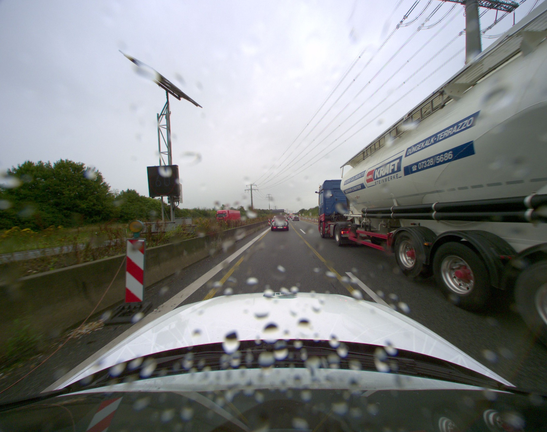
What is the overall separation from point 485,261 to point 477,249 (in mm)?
192

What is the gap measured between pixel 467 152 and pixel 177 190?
25.7 ft

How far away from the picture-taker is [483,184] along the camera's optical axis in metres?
3.00

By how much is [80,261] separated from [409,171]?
657 cm

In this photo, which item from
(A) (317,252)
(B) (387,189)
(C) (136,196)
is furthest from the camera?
(C) (136,196)

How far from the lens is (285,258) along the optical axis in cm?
734

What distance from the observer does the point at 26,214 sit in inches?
1129

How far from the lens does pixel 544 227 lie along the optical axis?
2.62 meters

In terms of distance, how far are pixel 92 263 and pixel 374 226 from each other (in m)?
7.76

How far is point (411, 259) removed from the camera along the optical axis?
14.4 ft

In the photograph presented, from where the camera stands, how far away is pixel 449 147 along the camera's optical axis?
3318 millimetres

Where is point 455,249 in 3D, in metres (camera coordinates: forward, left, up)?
(3.41, -2.96, -0.57)

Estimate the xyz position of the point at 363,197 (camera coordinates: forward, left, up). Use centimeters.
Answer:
(708, -298, 61)

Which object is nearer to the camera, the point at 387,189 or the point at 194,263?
the point at 387,189

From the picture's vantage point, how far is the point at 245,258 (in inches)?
291

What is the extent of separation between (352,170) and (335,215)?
188 inches

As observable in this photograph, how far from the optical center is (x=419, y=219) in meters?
4.68

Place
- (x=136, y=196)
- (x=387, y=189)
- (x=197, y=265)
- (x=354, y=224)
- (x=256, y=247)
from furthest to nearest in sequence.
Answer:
(x=136, y=196), (x=256, y=247), (x=354, y=224), (x=197, y=265), (x=387, y=189)

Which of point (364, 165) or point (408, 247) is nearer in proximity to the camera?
point (408, 247)

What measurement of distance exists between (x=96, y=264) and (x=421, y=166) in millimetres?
6130

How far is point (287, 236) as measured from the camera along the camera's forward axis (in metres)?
15.5

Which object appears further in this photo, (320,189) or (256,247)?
(320,189)

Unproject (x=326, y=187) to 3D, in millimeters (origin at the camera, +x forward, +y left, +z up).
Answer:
(12753, -3052, 1663)
